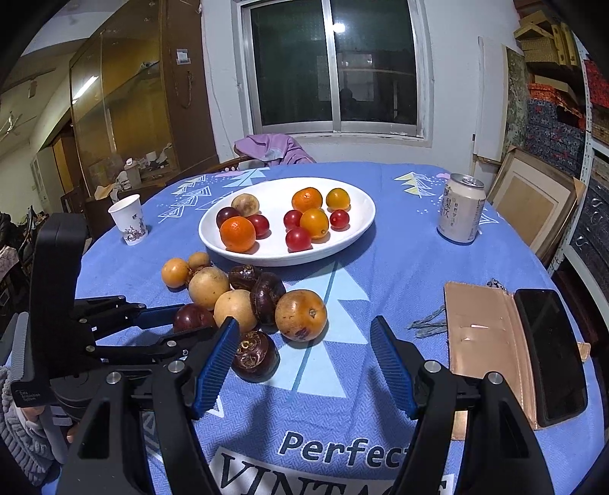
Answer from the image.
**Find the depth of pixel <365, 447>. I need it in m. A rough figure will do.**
Estimated at 0.11 metres.

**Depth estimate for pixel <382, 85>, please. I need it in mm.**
Estimated at 1087 millimetres.

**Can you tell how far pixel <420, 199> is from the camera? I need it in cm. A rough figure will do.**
It's 40 centimetres away.

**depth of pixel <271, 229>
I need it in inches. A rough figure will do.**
About 13 inches from the camera.

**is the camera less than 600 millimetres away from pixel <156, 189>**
No.

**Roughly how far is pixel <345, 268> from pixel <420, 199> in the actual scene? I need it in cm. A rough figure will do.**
26 centimetres

